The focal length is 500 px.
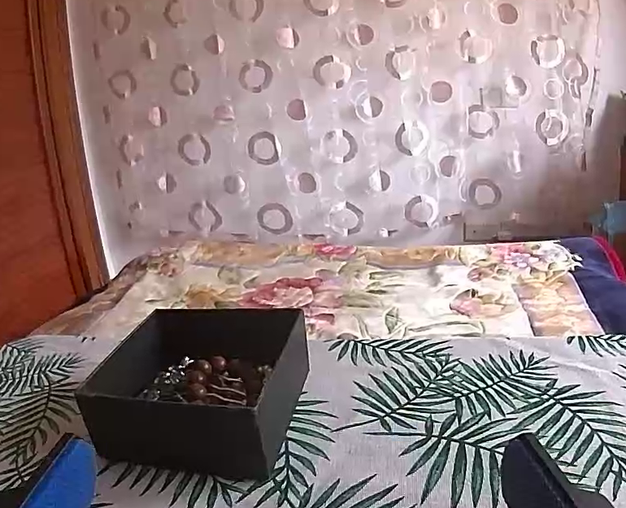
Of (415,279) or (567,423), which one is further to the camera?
(415,279)

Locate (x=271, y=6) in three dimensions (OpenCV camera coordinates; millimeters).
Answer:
(-172, -1070, 1970)

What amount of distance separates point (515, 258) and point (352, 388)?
112.0 cm

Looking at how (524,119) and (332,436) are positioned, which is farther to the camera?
(524,119)

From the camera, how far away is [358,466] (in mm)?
285

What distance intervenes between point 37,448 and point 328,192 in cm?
194.9

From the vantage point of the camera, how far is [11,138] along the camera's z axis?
1.12 metres

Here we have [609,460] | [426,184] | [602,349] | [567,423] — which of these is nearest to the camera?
[609,460]

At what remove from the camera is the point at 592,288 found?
1.11 m

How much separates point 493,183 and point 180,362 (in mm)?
1963

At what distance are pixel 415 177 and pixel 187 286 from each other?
46.88 inches

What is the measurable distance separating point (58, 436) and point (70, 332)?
791mm

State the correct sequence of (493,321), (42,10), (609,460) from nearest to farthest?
(609,460) → (493,321) → (42,10)

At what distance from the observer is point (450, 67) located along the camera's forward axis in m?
1.95

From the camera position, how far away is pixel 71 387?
0.40 m

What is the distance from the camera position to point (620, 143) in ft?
6.27

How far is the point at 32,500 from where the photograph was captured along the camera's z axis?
0.249ft

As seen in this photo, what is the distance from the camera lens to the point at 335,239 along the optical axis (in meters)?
2.27

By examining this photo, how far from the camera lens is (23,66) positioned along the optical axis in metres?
1.15

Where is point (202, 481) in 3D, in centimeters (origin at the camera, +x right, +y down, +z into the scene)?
(-6.9, 14.0, 28.3)

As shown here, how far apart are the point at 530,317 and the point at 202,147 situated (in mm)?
1662

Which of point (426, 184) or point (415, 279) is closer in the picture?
point (415, 279)

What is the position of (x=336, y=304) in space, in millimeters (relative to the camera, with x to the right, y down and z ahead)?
(57, 119, 1188)
